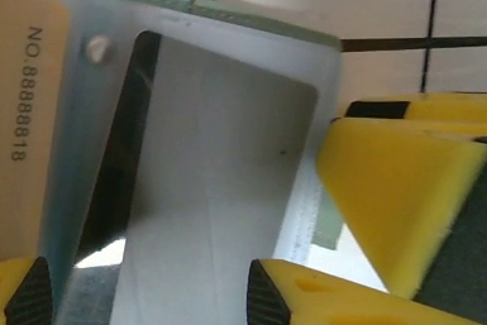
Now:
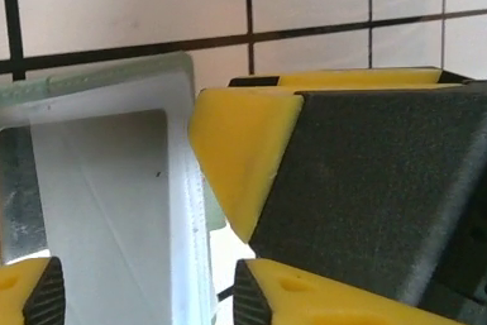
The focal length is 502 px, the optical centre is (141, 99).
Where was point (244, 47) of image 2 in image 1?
[420, 51]
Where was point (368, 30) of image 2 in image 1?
out of view
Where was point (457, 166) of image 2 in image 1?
out of view
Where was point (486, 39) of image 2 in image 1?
out of view
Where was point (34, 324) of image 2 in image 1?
on the gripper
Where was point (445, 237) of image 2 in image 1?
out of view
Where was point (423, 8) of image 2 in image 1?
out of view
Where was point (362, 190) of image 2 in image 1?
out of view
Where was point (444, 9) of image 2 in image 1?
out of view
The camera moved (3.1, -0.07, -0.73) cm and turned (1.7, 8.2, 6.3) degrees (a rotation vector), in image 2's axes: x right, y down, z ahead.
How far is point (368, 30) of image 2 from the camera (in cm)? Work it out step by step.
In image 1: out of view, so can't triangulate
Depth by eye ~ 26.0 cm
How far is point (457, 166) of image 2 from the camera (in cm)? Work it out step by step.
In image 1: out of view, so can't triangulate
Depth by eye ~ 8.9 cm
